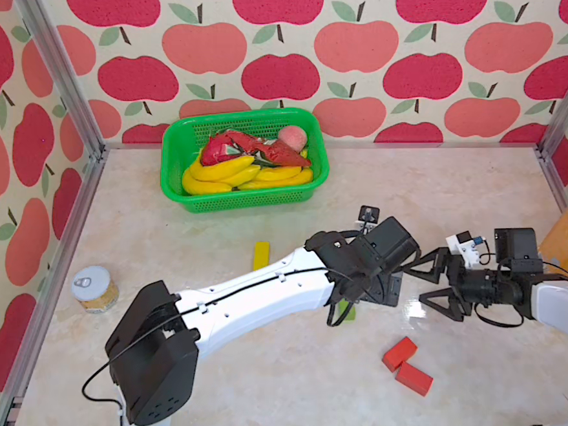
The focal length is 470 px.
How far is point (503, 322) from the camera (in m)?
0.745
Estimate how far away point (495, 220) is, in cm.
110.2
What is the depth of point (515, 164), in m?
1.204
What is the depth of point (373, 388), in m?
0.851
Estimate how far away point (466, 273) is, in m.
0.816
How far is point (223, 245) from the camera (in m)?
1.052
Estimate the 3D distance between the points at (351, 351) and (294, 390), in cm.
12.6
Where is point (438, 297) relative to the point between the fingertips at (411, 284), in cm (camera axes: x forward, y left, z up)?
1.3, -5.4, -2.7
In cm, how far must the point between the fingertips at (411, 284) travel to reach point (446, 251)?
10.5
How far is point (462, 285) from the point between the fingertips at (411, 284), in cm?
10.5
